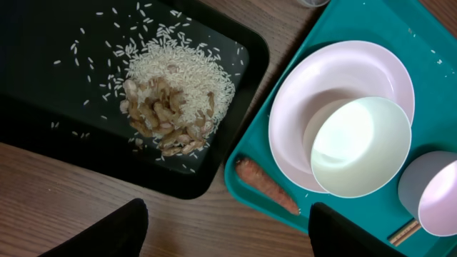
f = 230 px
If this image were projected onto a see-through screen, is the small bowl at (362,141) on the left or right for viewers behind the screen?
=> left
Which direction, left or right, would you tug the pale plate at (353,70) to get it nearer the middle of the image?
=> left
